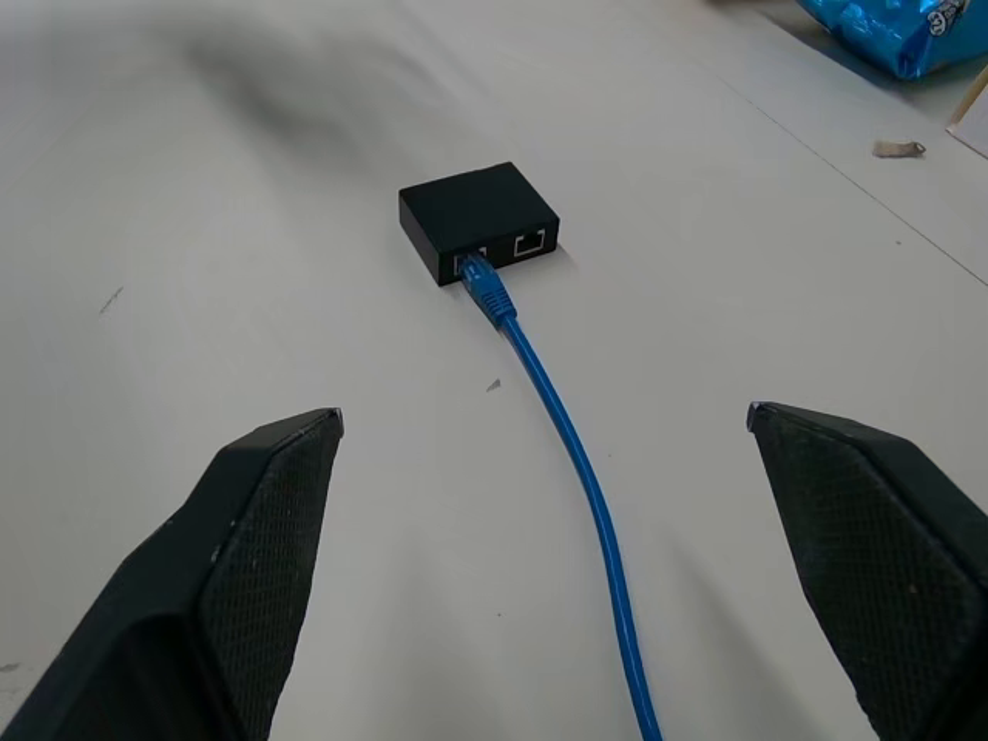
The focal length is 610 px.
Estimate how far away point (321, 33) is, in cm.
37.3
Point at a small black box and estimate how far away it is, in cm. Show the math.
Location: (485, 212)
Endpoints: (412, 240), (542, 200)
Apparent span = sqrt((542 - 412)^2 + (240 - 200)^2) = 136 px
Actual span: about 5.6 cm
Depth = focal length * actual span / apparent span = 610 * 5.6 / 136 = 25.1 cm
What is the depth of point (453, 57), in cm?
36.0
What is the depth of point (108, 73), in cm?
33.5
